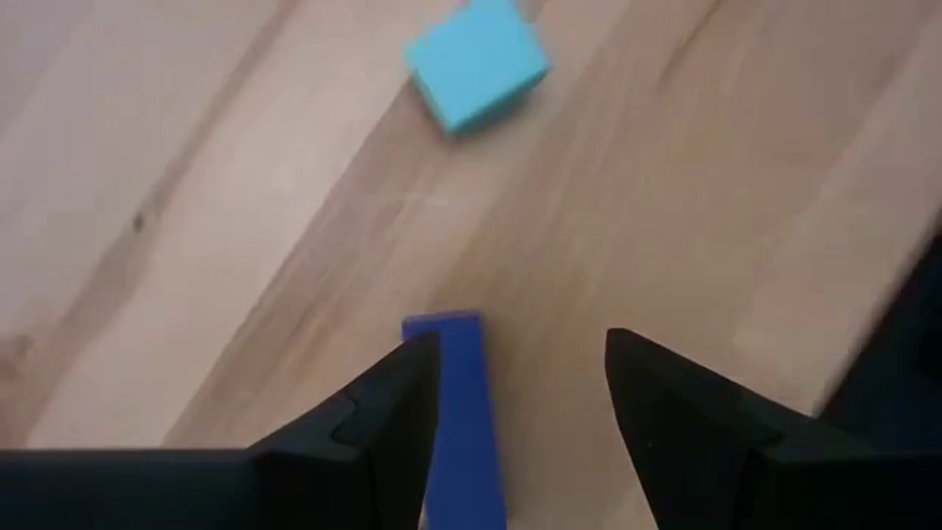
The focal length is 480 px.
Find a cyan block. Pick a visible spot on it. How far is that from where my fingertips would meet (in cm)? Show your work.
Where the fingertips would meet: at (519, 353), depth ≈ 11.0 cm
Cyan block: at (479, 61), depth ≈ 14.0 cm
Ahead = object depth - fingertip depth = 14.0 - 11.0 = 3.0 cm
Right of the fingertips ≈ -0.9 cm
Down from the fingertips ≈ -8.1 cm
Total distance = √(ahead² + right² + down²) = √(3.0² + (-0.9)² + (-8.1)²) = 8.7 cm
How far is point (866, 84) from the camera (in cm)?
16.7
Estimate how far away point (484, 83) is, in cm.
14.0
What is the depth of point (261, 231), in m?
0.153
